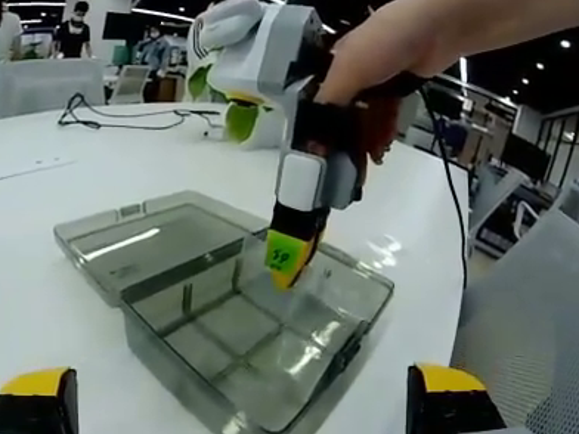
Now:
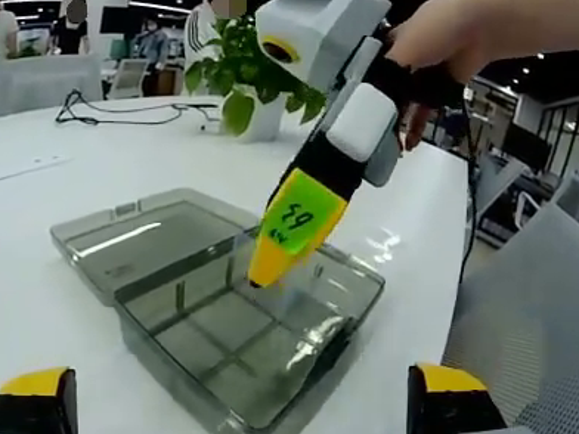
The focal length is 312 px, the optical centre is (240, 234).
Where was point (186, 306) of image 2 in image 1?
[193, 308]
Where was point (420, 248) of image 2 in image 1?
[423, 255]
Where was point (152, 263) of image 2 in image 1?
[159, 264]
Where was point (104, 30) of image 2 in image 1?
[106, 36]
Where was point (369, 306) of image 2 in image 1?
[379, 310]
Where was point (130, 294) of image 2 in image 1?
[137, 295]
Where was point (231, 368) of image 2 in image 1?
[239, 371]
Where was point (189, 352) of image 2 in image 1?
[198, 354]
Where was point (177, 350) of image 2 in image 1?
[187, 352]
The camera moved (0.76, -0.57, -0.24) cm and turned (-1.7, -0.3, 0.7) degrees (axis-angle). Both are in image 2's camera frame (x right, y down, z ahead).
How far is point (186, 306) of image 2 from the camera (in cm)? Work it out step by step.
Same point in image 1: (193, 308)
Lens distortion: small
With the camera's turn undone = (193, 308) rotated by (1.7, 0.3, -0.7) degrees = (196, 299)
Disparity in x = 196 - 186 = 10 px
Pixels from centre = 196 - 240 = -44 px
Depth = (focal length * move right - pixels from centre * move ahead) / disparity = (312 * 0.76 - (-44) * (-0.24)) / 10 = (237.12 - 10.56) / 10 = 226.56 / 10 = 22.7 cm
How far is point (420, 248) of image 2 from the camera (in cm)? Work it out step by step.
Same point in image 1: (423, 255)
Lens distortion: too large to triangulate
Estimated depth ≈ 37.8 cm
